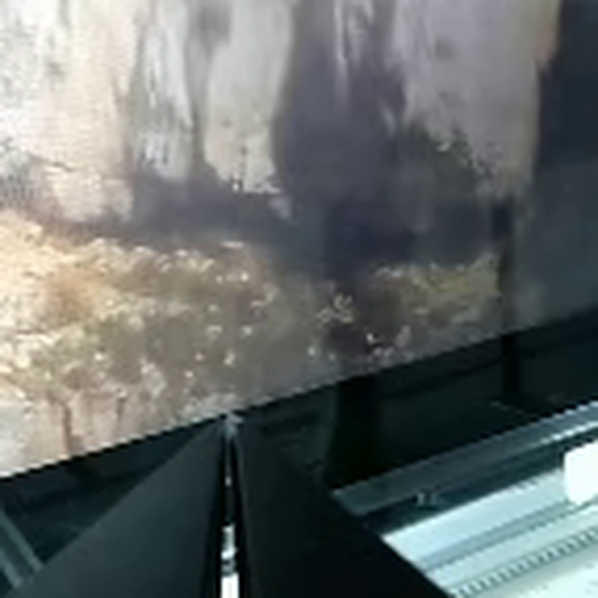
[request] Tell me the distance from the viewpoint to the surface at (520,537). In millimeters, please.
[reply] The depth is 425 mm.
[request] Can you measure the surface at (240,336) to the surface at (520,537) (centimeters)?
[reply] That's roughly 16.5 cm.
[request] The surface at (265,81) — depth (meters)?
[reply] About 0.328 m from the camera.
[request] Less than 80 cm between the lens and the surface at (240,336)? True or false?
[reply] true
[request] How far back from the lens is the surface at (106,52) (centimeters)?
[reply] About 29.7 cm.
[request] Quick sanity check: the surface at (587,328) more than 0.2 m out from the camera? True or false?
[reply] true
